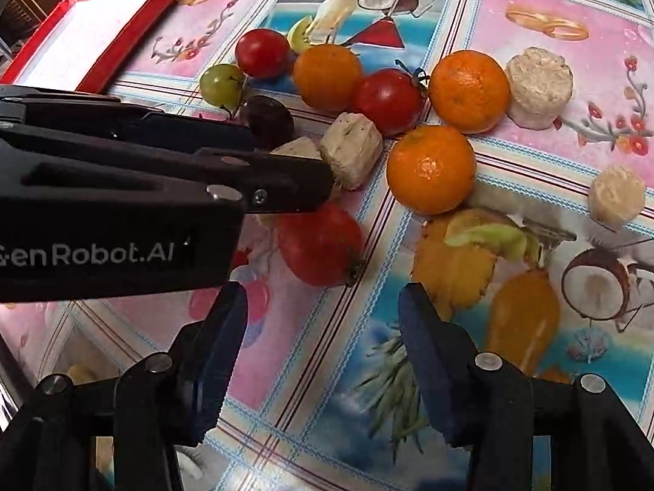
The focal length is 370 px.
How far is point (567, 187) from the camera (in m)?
0.136
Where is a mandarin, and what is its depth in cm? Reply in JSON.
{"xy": [329, 73], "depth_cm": 16.4}
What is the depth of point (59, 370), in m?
0.158
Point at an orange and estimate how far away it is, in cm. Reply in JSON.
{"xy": [430, 172], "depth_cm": 12.8}
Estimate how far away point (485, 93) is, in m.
0.137
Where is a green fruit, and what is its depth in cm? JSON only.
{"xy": [221, 84], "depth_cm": 19.4}
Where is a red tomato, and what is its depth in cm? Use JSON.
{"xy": [322, 243], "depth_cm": 12.9}
